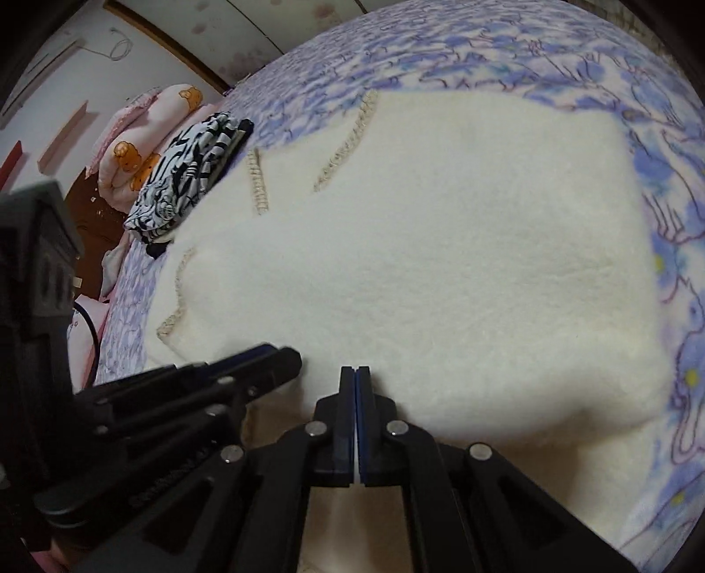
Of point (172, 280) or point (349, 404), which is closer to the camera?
point (349, 404)

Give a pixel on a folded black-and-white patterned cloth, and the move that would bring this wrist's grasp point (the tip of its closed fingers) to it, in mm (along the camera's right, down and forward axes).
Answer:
[189,177], offset (-288, -255, 241)

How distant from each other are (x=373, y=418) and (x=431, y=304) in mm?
76

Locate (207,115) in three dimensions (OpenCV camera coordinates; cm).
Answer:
(-75.5, -96.4, 98.9)

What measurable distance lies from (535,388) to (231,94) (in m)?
1.680

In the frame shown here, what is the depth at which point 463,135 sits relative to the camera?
165 mm

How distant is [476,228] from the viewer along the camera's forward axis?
0.462ft

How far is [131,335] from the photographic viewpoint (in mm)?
450

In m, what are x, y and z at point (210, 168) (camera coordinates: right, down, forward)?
(-0.260, -0.245, 0.397)

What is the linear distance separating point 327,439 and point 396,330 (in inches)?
3.28

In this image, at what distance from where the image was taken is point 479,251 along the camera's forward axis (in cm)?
13.6

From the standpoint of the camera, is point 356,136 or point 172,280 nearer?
point 356,136

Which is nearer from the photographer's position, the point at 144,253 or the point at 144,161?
the point at 144,253

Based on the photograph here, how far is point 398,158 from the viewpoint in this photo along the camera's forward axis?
191 mm

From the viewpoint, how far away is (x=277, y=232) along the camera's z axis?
239 millimetres

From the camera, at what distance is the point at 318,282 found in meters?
0.191

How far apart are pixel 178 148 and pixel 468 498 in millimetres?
750

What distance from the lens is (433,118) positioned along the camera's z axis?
184mm

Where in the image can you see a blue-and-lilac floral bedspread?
(678,273)
